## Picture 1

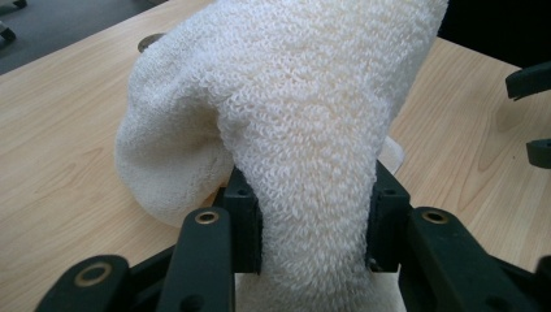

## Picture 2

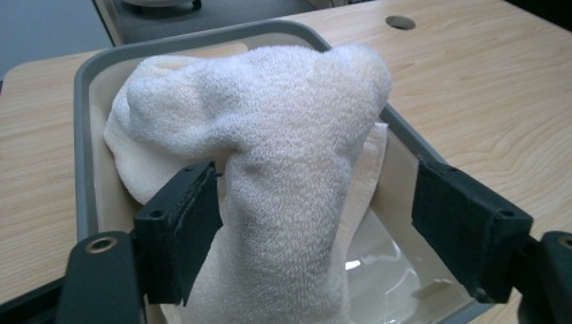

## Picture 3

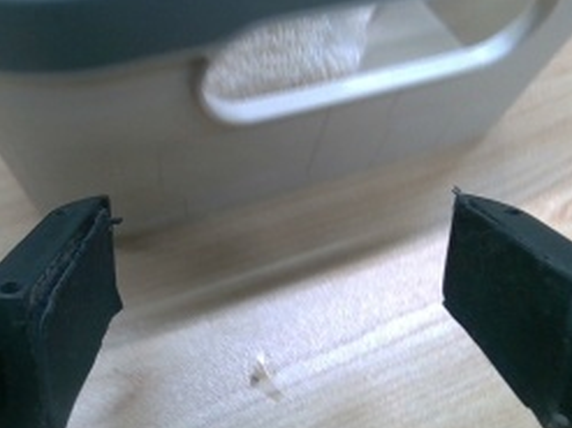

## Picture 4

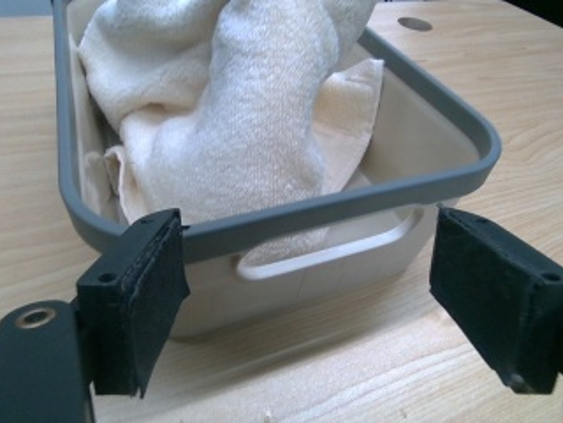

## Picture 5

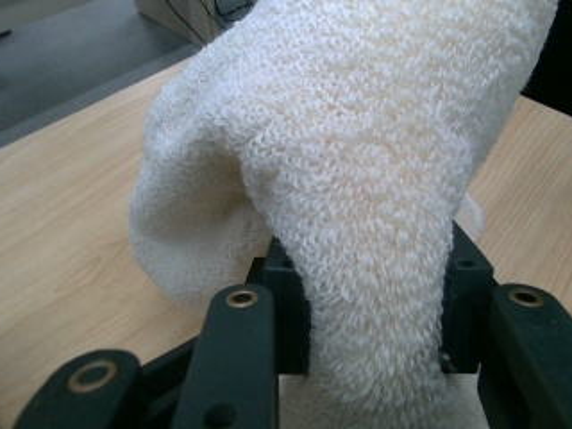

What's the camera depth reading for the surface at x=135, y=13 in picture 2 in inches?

64.9 inches.

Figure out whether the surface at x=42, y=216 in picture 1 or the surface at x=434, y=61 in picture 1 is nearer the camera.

The surface at x=42, y=216 in picture 1.

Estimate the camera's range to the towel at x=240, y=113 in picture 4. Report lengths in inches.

5.9 inches.

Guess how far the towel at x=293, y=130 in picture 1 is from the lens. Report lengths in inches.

3.0 inches.

